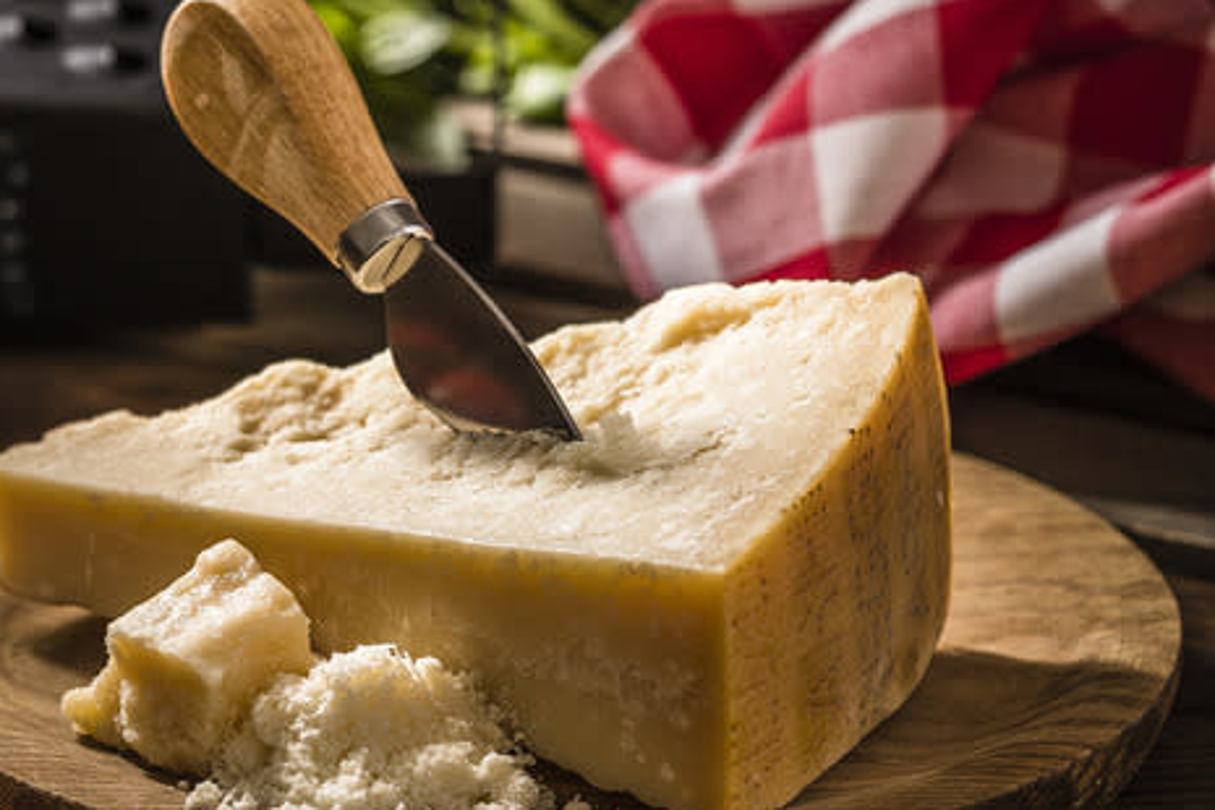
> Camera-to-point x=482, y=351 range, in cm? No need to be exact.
62 cm
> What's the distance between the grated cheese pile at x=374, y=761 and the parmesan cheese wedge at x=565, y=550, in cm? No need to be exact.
5 cm
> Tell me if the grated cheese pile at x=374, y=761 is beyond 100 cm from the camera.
no
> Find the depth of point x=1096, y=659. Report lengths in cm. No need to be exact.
62 cm
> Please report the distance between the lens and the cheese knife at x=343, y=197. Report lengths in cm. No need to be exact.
61 cm
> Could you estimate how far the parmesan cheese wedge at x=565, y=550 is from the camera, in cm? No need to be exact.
56 cm
